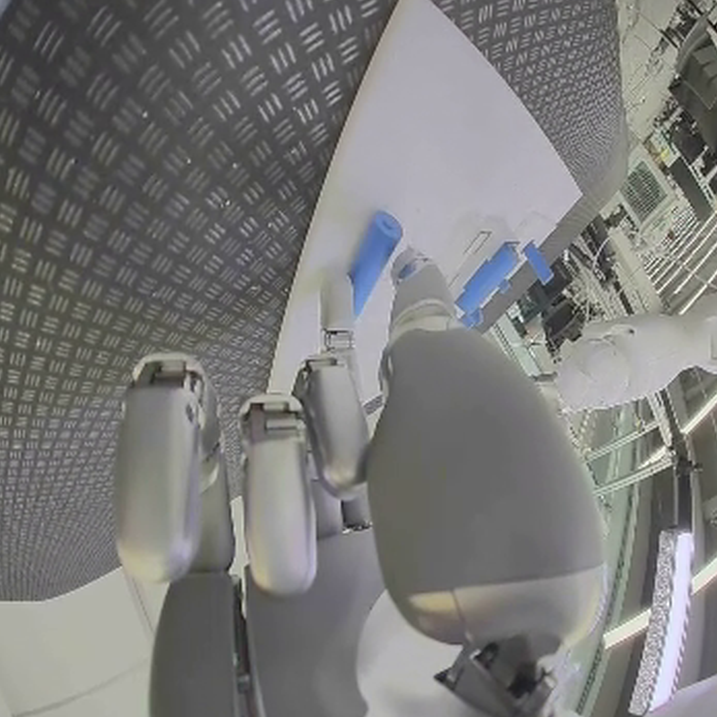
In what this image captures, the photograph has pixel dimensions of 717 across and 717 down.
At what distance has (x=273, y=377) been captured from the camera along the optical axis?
0.184 meters

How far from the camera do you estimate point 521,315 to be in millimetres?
1748

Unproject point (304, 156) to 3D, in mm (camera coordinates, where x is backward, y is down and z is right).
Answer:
(-81, -53, -18)

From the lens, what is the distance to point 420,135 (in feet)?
0.317

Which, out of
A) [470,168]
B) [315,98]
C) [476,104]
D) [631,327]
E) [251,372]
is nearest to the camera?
[315,98]

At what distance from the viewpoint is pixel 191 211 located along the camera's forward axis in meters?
0.072

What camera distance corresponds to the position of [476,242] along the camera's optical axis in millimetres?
173

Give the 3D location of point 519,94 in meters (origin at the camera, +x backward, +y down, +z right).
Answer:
(-0.100, -0.107, 0.078)

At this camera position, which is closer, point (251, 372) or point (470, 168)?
point (470, 168)

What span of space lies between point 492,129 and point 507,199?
7.8 cm

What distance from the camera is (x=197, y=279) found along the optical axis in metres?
0.092

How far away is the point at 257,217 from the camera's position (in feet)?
0.293

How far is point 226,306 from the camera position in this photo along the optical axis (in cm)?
11.1

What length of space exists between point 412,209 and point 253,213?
0.260ft

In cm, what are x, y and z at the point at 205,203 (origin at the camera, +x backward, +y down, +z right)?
(-7.3, -3.7, -4.7)

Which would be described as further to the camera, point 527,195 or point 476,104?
point 527,195

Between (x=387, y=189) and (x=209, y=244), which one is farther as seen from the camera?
(x=387, y=189)

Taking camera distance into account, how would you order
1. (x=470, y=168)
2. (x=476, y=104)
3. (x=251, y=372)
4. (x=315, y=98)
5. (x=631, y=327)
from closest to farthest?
(x=315, y=98)
(x=476, y=104)
(x=470, y=168)
(x=251, y=372)
(x=631, y=327)

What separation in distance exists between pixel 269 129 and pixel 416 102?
0.053 metres

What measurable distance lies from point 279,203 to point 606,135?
335mm

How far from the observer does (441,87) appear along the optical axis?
0.082 metres

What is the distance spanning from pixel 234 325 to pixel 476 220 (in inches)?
6.30
